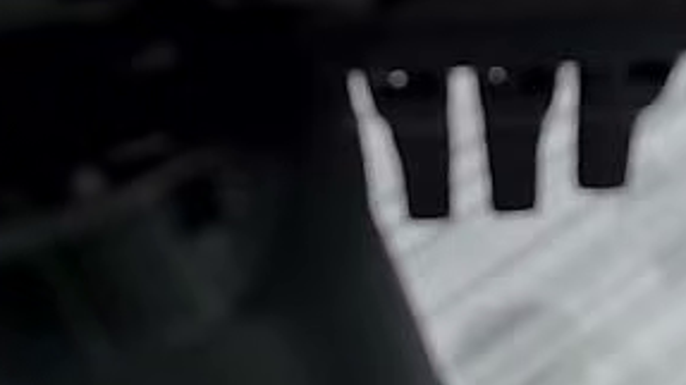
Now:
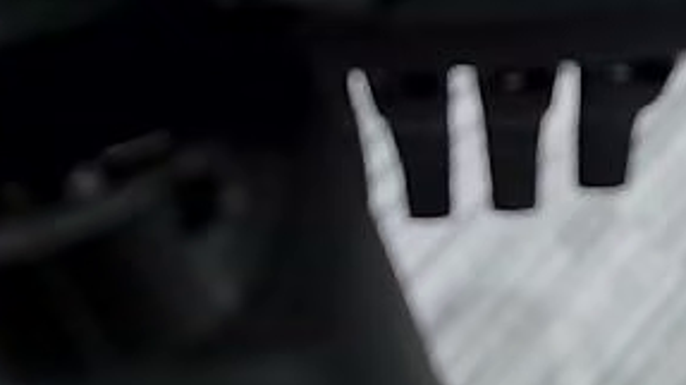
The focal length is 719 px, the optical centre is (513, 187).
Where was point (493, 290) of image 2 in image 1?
[580, 294]
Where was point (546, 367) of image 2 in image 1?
[617, 379]
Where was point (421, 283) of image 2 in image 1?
[513, 272]
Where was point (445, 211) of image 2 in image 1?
on the gripper
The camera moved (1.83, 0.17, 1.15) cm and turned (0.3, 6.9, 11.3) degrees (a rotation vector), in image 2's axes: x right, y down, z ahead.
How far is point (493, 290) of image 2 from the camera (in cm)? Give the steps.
Match in image 1: (580, 294)
Lens distortion: small
With the camera's turn undone = (580, 294) rotated by (-0.3, -6.9, -11.3) degrees = (514, 291)
Shift in x = 514 - 493 = 21 px
Pixels from centre = 514 - 513 = 1 px
Depth = (focal length * move right - pixels from centre * move ahead) / shift = (719 * 1.83 - 1 * 1.15) / 21 = (1315.77 - 1.15) / 21 = 1314.62 / 21 = 62.6 cm
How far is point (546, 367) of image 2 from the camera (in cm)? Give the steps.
Match in image 1: (617, 379)
Lens distortion: small
With the camera's turn undone = (617, 379) rotated by (-0.3, -6.9, -11.3) degrees = (566, 365)
Shift in x = 566 - 546 = 20 px
Pixels from centre = 566 - 513 = 53 px
Depth = (focal length * move right - pixels from centre * move ahead) / shift = (719 * 1.83 - 53 * 1.15) / 20 = (1315.77 - 60.95) / 20 = 1254.82 / 20 = 62.7 cm
